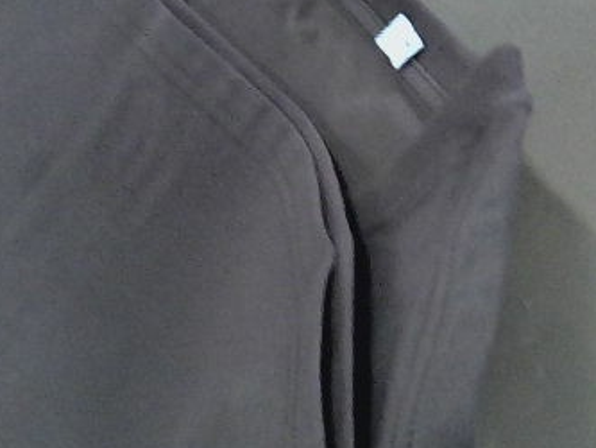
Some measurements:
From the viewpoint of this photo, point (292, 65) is 31 cm away.
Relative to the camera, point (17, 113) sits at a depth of 34 cm.
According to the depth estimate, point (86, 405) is 34 cm from the camera.
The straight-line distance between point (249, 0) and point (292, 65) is 3 cm.
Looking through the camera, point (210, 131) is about 32 cm away.
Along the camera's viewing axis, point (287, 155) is 31 cm out.
